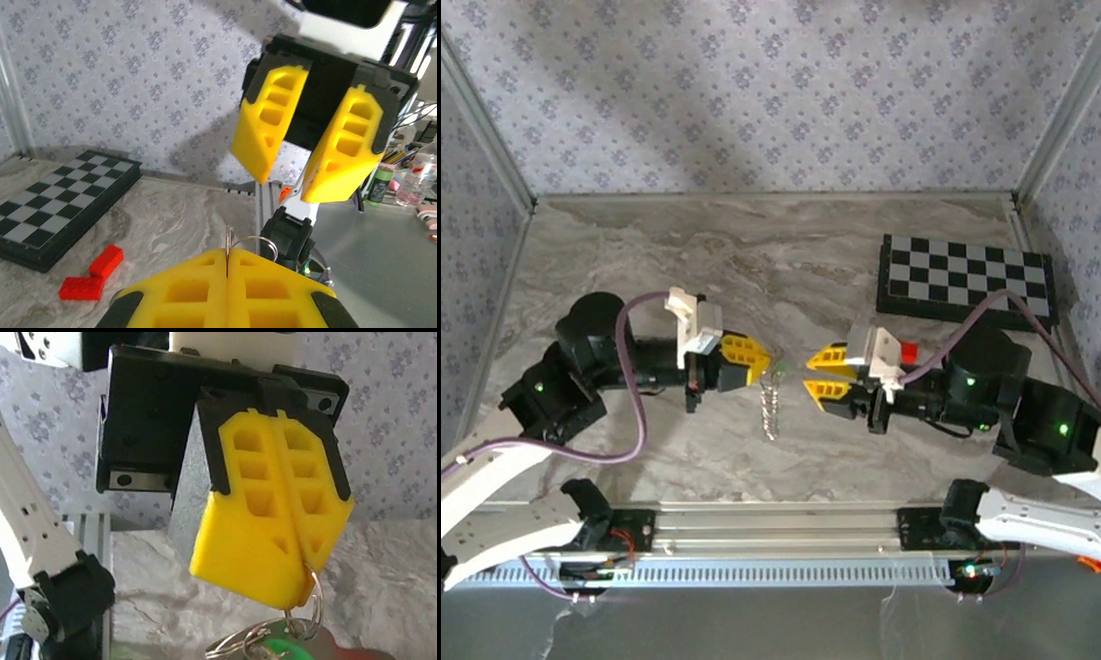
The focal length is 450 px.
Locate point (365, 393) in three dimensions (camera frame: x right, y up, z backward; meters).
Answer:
(0.256, 0.177, -0.784)

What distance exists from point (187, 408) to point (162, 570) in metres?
0.56

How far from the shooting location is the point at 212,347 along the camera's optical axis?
0.589 ft

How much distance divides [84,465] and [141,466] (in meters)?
0.60

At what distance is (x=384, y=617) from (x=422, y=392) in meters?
0.42

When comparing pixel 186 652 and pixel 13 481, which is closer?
pixel 13 481

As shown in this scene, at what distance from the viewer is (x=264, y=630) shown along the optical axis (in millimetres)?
129

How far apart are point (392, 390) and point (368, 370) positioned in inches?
2.60

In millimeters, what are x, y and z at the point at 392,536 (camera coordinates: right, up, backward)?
(329, -76, -828)

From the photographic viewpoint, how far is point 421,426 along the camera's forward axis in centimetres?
84.1

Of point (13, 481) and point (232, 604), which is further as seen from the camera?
point (232, 604)

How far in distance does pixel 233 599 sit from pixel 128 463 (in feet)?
1.65

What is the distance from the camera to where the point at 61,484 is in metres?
0.78

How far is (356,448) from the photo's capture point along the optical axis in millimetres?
841

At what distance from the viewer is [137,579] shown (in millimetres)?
681

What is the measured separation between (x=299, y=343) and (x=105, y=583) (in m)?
0.38

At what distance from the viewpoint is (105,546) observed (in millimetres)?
742

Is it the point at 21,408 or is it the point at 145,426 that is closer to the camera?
the point at 145,426

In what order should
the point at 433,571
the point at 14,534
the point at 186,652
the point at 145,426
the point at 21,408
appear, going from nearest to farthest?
1. the point at 145,426
2. the point at 14,534
3. the point at 186,652
4. the point at 21,408
5. the point at 433,571

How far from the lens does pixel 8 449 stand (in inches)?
18.10

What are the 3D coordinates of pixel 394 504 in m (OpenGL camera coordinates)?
(0.374, -0.017, -0.933)

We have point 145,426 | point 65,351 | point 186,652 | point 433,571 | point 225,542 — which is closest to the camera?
point 225,542

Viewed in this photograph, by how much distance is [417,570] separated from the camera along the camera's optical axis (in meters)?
0.75
